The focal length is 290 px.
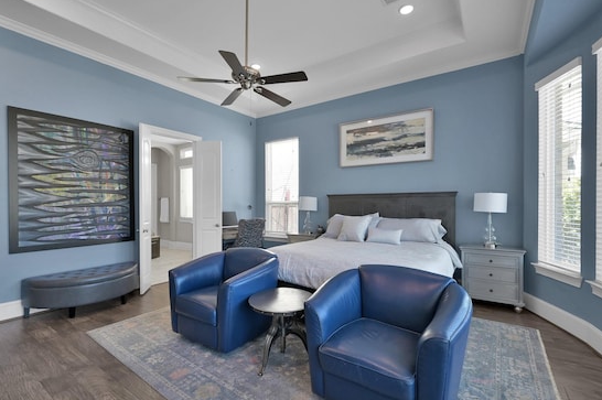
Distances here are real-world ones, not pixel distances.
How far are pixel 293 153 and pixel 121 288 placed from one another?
12.7ft

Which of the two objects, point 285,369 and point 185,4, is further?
point 185,4

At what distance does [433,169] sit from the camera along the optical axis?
4526mm

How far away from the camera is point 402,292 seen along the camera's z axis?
2111 mm

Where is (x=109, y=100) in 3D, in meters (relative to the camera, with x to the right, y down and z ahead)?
(-2.64, -1.36, 4.03)

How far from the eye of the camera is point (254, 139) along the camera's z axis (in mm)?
6578

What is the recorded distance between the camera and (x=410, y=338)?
1.87m

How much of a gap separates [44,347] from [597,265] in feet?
16.4

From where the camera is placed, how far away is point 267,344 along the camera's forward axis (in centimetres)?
222

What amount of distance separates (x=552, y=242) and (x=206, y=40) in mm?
4883

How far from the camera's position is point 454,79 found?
14.4 ft

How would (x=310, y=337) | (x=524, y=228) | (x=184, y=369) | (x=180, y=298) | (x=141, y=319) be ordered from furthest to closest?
(x=524, y=228) > (x=141, y=319) > (x=180, y=298) > (x=184, y=369) > (x=310, y=337)

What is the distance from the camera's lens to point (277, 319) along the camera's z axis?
2.30 m

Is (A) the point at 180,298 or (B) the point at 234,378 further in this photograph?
(A) the point at 180,298

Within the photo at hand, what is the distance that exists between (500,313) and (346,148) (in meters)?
3.28

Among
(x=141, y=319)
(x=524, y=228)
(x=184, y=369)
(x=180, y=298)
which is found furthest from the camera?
(x=524, y=228)

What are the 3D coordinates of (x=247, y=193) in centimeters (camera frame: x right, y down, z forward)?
(-117, -13, 638)

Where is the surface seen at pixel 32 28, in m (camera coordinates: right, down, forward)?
(-3.02, -1.92, 3.28)

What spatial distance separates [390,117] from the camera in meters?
4.85

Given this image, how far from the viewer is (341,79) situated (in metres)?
4.76

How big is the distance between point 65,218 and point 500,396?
183 inches

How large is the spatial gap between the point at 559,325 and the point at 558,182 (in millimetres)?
1522
